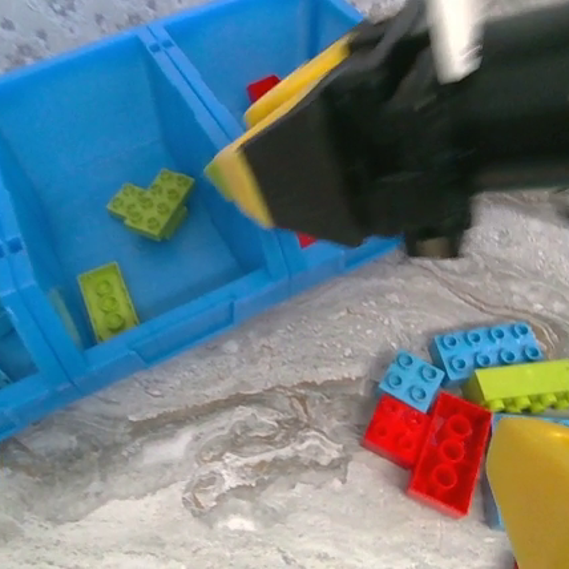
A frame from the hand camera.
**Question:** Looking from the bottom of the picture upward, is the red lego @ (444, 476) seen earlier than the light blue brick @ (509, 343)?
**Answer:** yes

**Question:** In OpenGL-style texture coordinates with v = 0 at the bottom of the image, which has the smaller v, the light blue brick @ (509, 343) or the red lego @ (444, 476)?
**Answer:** the red lego

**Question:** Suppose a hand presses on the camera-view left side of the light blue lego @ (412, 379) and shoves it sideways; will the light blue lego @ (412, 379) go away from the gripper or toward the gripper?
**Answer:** away from the gripper

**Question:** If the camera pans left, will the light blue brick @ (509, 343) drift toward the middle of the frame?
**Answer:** no

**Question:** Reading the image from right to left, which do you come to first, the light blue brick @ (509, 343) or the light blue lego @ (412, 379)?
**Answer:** the light blue brick

